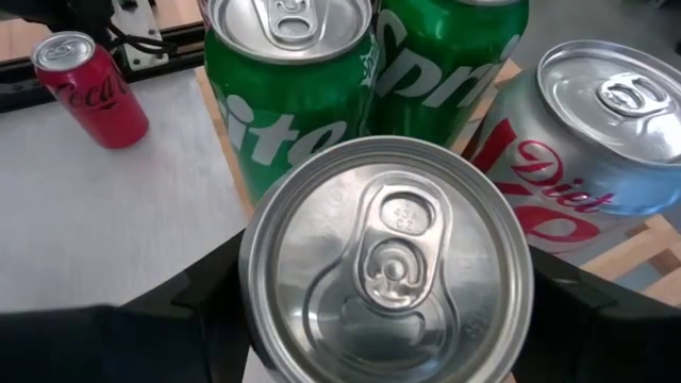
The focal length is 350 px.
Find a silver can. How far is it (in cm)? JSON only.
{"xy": [388, 255], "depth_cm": 7.5}
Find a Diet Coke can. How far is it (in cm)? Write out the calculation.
Pixel: (581, 138)
Endpoints: (536, 67), (651, 217)
Size in pixels = √((651 − 536)² + (217 − 67)²) = 189 px
Actual size ≈ 5.7 cm
Depth = focal length × actual size ÷ size in pixels = 350 × 5.7 ÷ 189 = 10.6 cm
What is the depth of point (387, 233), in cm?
7.6
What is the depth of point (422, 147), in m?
0.09
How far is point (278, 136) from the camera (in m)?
0.12
